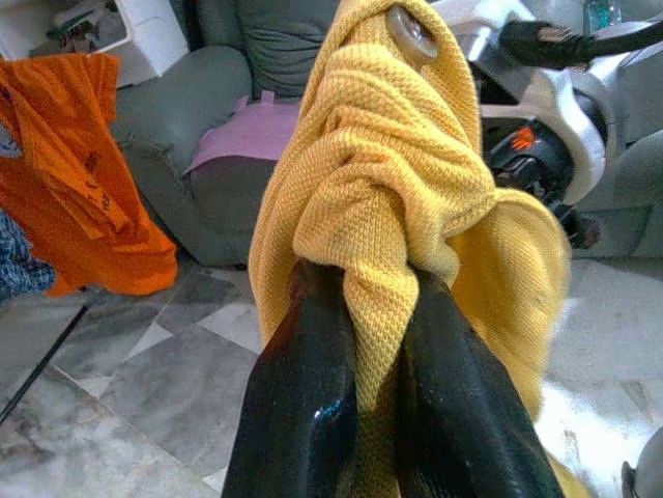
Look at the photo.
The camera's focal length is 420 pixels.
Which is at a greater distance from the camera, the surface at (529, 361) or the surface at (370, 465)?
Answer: the surface at (529, 361)
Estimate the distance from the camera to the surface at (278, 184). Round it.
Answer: 10 cm
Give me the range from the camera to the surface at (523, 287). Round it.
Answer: 11 cm
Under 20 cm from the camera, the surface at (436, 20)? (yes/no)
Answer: yes
